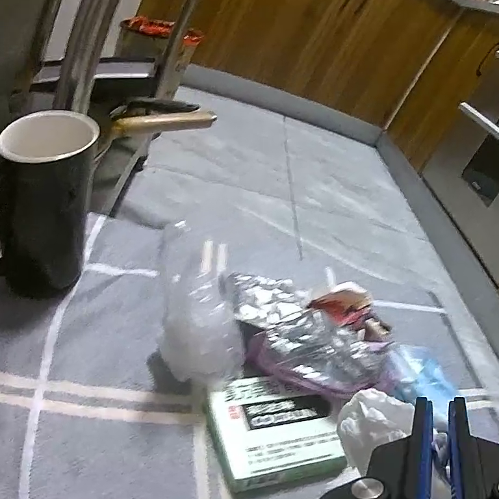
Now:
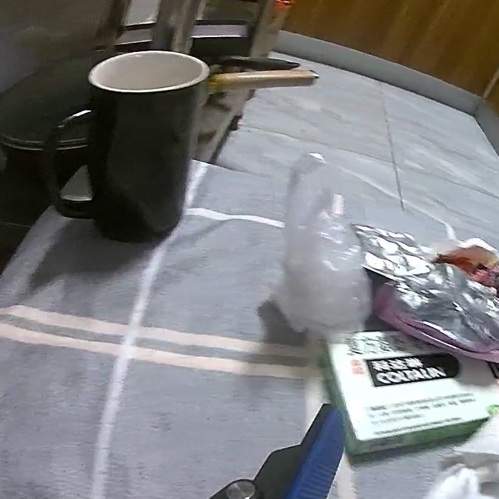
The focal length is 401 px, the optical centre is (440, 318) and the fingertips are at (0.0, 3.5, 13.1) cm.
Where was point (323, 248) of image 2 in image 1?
[192, 306]
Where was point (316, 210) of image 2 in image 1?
[185, 272]
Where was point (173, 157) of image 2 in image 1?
[72, 214]
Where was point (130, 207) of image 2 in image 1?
[34, 265]
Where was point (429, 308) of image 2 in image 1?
[301, 352]
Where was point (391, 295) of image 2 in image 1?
[262, 344]
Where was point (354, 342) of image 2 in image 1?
[231, 389]
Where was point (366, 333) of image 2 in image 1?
[243, 380]
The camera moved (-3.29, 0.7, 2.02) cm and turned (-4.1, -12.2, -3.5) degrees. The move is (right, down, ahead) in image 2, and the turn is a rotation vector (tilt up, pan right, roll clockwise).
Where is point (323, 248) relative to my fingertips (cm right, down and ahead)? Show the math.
In image 1: (192, 306)
Lens distortion: too large to triangulate
Depth ≈ 19.4 cm
Right of the camera ≈ -5.9 cm
Down from the camera ≈ -3.5 cm
Offset = (right, down, depth) - fingertips = (-5.9, -3.5, 19.4) - (0.0, 3.5, 13.1) = (-5.9, -7.0, 6.3) cm
Between the fingers? no
